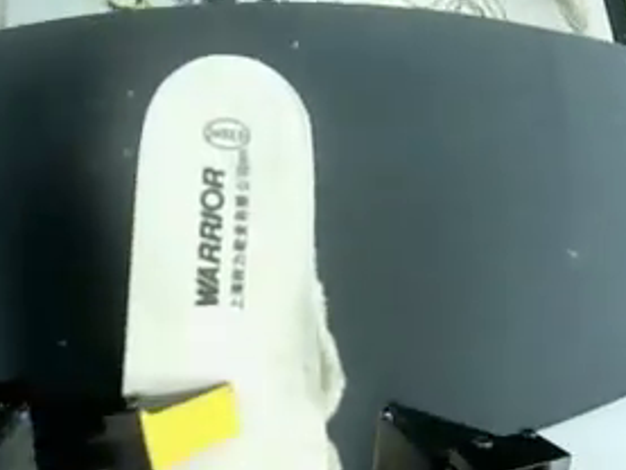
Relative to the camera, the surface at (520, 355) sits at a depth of 39.6 centimetres.
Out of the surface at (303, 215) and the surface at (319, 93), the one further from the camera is the surface at (319, 93).
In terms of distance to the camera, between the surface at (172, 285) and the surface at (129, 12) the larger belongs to the surface at (129, 12).
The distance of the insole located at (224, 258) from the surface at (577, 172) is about 37.2 centimetres.
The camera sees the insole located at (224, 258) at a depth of 17.4 centimetres.
